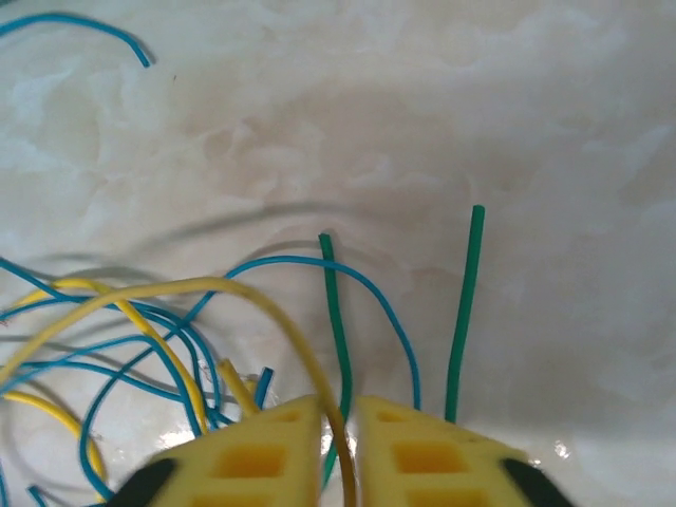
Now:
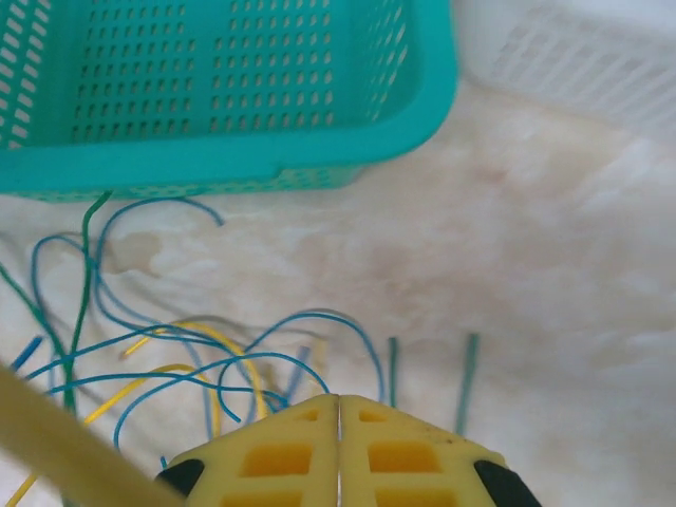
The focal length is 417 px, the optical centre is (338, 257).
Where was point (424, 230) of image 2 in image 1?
[254, 14]
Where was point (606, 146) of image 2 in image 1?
out of view
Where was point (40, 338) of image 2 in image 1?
out of view
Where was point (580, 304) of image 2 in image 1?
[591, 84]
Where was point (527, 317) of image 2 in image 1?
[481, 138]
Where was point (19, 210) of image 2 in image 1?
out of view
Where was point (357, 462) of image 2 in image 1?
on the gripper
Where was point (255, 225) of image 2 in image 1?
out of view
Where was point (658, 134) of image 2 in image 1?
out of view
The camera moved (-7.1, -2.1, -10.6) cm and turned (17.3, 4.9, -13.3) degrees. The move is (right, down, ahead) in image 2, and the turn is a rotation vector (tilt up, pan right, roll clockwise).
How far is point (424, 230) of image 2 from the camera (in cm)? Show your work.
Match in image 1: (254, 14)
Lens distortion: small
Corrected for the turn = (254, 14) rotated by (-17.3, -4.9, 13.3) degrees = (268, 143)
Disparity in x = 268 - 424 = -156 px
Pixels from centre = 268 - 338 = -70 px
Depth = (focal length * move right - pixels from centre * move ahead) / disparity = (417 * (-7.1) - (-70) * (-10.6)) / (-156) = (-2960.7 - 742) / (-156) = -3702.7 / (-156) = 23.7 cm
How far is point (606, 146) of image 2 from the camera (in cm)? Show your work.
Match in image 1: out of view, so can't triangulate
Estimated depth ~ 24.4 cm
